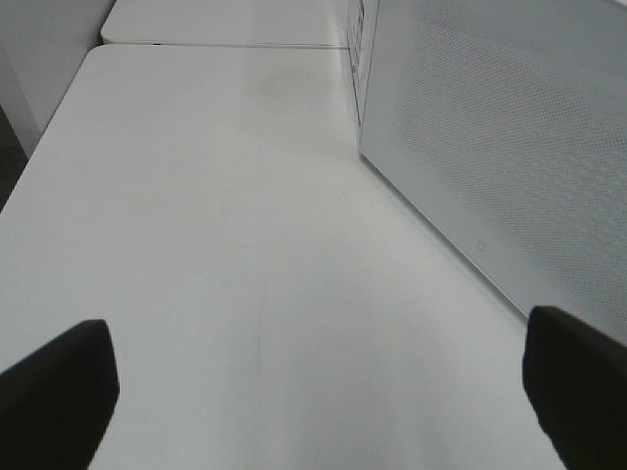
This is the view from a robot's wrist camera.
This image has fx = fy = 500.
> What is the distance between the camera and point (404, 402)? No need to be exact.
15 inches
> dist point (419, 213) to point (458, 423)? No need to be exact.
8 inches
> Calculate the distance from point (130, 348) to point (429, 415). No need to be exact.
9 inches
> Which has the larger depth value, point (458, 423) or point (419, 213)?
Point (419, 213)
> Roughly how far is point (442, 207) from point (591, 50) in the actual scene? No need to be exact.
8 inches
> Depth to point (442, 207), please. No need to be exact.
18 inches
